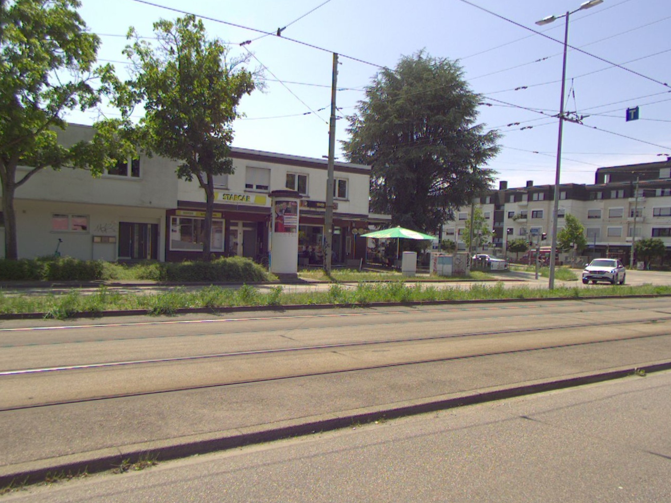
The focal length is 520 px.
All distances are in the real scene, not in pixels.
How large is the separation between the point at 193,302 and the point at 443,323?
5.31m

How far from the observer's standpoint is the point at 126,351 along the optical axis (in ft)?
21.9

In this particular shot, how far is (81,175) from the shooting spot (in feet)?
82.3

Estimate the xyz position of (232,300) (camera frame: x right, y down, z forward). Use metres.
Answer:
(-2.39, 1.08, 11.67)

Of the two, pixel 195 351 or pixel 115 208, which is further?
pixel 115 208

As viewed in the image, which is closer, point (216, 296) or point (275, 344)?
point (275, 344)

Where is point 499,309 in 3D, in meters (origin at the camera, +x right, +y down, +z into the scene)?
(4.29, 1.48, 14.16)

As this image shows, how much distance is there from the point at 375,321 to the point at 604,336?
428 cm

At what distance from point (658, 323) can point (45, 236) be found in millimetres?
26328

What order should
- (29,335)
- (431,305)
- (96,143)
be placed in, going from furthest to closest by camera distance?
1. (96,143)
2. (431,305)
3. (29,335)

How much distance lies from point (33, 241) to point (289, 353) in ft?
78.0

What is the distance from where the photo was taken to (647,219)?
80304mm

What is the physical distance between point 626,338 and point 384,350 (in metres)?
5.34

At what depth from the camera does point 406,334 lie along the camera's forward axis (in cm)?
939

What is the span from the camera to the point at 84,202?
88.5ft

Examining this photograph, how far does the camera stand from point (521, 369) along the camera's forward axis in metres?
7.00

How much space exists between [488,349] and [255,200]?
80.4 feet

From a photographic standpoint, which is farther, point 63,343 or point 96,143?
point 96,143

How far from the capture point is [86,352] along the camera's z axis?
254 inches

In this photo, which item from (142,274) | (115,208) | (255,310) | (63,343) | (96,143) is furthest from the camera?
(115,208)

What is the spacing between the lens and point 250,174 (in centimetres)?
3120

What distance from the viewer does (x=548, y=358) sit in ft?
26.3

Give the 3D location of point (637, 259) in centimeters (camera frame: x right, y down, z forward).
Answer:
(4047, 116, 7495)
